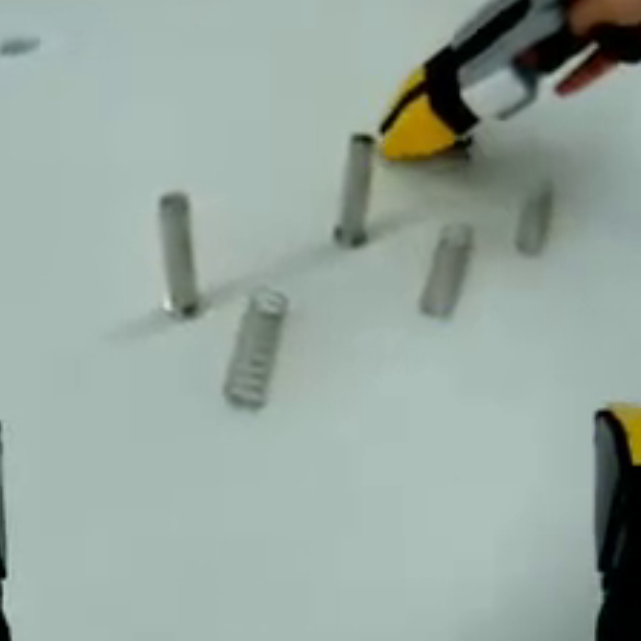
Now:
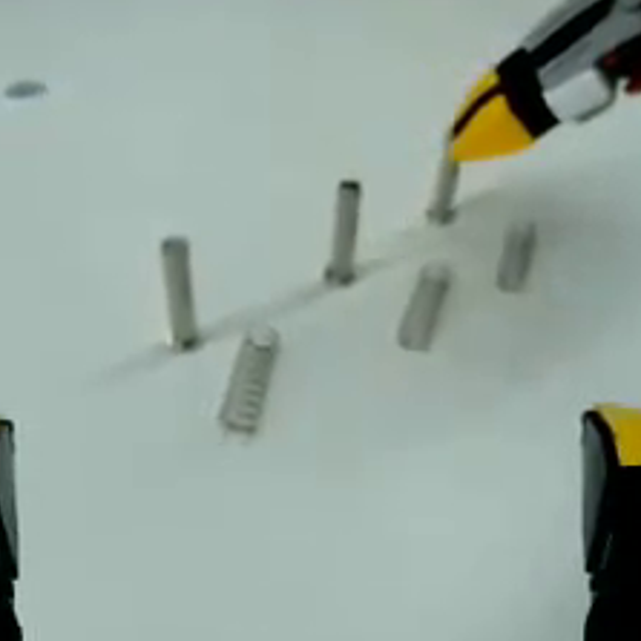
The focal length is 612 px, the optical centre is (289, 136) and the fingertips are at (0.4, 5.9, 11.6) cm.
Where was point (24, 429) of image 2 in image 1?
[12, 427]
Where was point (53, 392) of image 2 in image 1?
[48, 364]
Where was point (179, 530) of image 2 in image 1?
[181, 513]
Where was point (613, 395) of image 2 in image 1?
[632, 380]
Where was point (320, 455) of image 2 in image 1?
[328, 430]
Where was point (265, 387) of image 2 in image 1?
[271, 358]
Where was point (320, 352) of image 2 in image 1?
[330, 319]
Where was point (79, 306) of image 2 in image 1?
[73, 270]
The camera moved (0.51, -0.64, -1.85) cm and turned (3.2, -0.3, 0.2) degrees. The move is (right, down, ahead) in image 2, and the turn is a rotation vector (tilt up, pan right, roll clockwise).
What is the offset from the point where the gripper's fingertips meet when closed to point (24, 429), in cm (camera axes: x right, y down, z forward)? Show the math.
In image 1: (12, 427)
Lens distortion: too large to triangulate
Depth ~ 21.8 cm
Right of the camera ~ -11.1 cm
Down from the camera ~ 12.3 cm
Offset = (right, down, depth) - fingertips = (-11.1, 12.3, 21.8) - (0.4, 5.9, 11.6) = (-11.5, 6.4, 10.2) cm
Is that point where the fingertips would close? no
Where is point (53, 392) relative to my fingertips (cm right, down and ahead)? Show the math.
In image 1: (48, 364)
Lens distortion: too large to triangulate
Depth ~ 23.7 cm
Right of the camera ~ -10.3 cm
Down from the camera ~ 11.2 cm
Offset = (right, down, depth) - fingertips = (-10.3, 11.2, 23.7) - (0.4, 5.9, 11.6) = (-10.7, 5.3, 12.1) cm
Is that point where the fingertips would close? no
